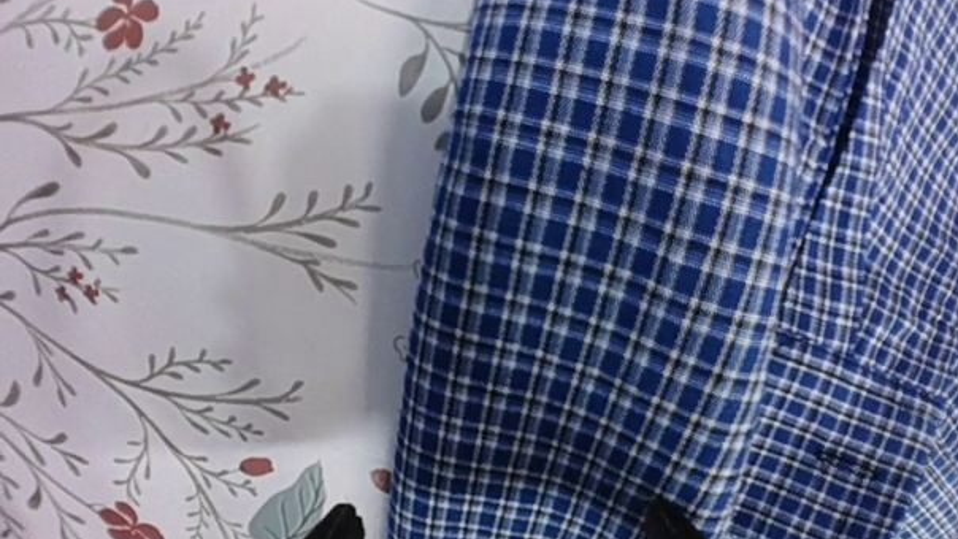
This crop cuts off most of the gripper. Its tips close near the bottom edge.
Query: How far do I shift left or right to line up with the dark blue checked shirt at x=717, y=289? (in centimetres)
Result: Right 3.4 cm
